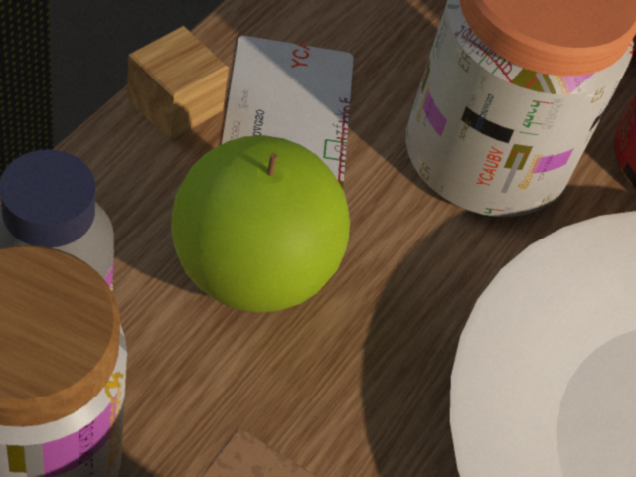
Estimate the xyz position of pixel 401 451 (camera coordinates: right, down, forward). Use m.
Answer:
(0.031, 0.079, 0.457)

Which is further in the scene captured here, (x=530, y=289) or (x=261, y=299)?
(x=530, y=289)

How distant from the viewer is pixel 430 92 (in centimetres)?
50.1

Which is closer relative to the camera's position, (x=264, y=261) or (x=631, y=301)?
(x=264, y=261)

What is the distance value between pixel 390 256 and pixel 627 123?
0.128 meters

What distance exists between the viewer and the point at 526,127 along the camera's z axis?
47.6 centimetres

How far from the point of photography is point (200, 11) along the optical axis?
169.9 cm

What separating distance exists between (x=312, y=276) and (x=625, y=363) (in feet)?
0.447

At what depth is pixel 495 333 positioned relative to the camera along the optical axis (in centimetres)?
47.3

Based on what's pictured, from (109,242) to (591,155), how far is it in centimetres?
24.7

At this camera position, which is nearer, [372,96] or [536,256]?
[536,256]

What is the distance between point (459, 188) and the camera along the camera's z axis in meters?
0.514

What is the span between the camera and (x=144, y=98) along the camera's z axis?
523 millimetres

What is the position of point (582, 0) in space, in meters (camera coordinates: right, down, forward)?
(0.100, -0.090, 0.463)

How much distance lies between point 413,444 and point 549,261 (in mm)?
96

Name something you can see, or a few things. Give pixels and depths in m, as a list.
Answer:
- cube (176,82): 0.507 m

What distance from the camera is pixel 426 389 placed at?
0.475 meters

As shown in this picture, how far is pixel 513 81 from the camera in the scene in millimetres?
460
